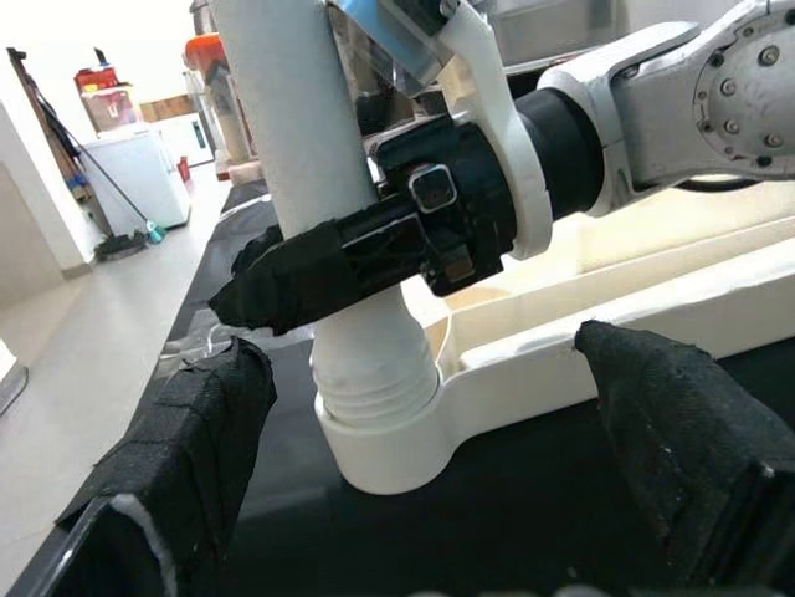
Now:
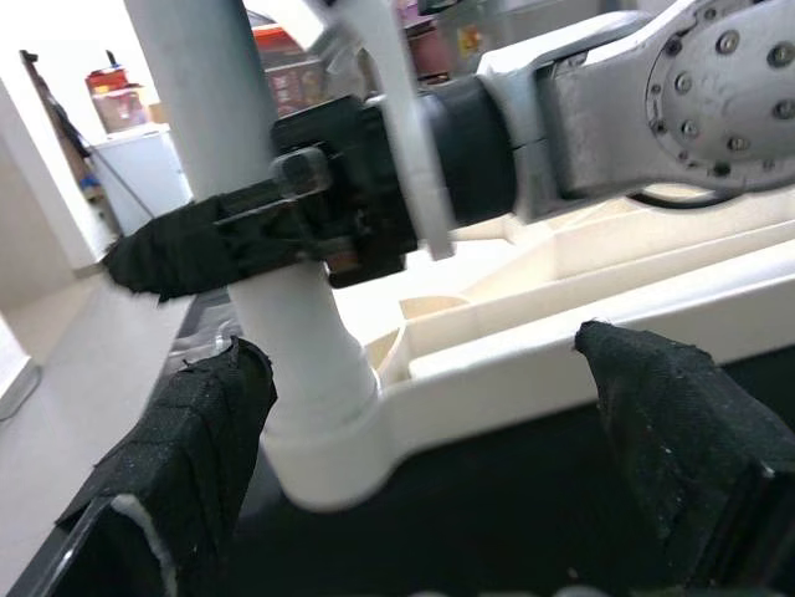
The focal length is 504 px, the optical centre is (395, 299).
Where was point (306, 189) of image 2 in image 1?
moved
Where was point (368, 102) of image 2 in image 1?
moved
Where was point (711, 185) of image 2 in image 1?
moved
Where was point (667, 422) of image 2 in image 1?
on the gripper
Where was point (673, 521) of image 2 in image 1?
on the gripper
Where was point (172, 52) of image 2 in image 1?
moved
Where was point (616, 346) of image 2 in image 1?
on the gripper
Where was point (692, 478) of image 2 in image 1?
on the gripper
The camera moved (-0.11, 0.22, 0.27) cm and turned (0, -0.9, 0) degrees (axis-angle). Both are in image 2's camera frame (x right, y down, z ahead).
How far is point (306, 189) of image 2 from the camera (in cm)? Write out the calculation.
Same point in image 1: it moved, so can't triangulate
Depth: about 14.0 cm
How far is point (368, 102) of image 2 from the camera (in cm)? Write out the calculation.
Same point in image 1: it moved, so can't triangulate
Depth: about 15.3 cm
